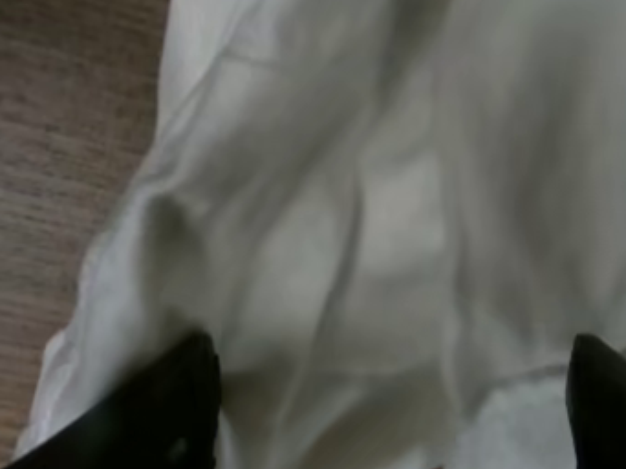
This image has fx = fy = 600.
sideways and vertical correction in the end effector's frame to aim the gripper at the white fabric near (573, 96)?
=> right by 3.3 cm and up by 3.4 cm
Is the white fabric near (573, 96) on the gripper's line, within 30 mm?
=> no
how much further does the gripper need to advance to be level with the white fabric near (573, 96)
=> about 3.0 cm
